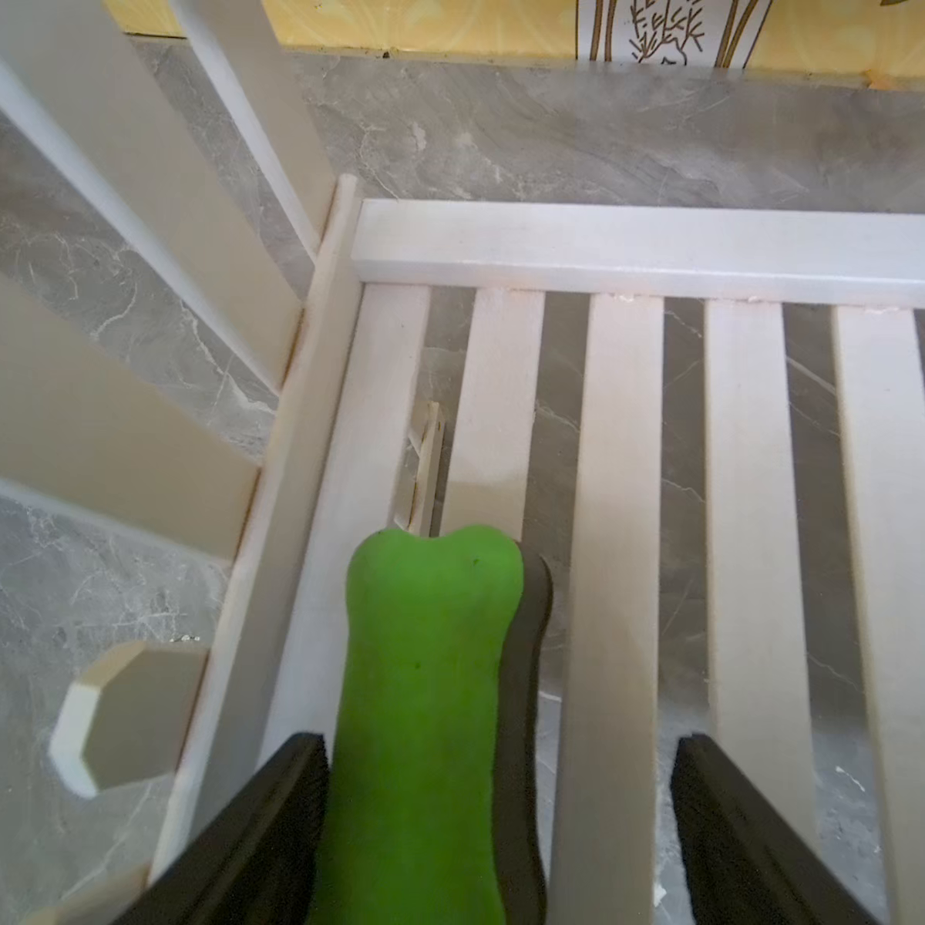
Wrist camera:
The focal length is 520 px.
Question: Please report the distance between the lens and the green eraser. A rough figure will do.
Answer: 82 millimetres

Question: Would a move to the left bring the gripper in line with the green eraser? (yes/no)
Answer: yes

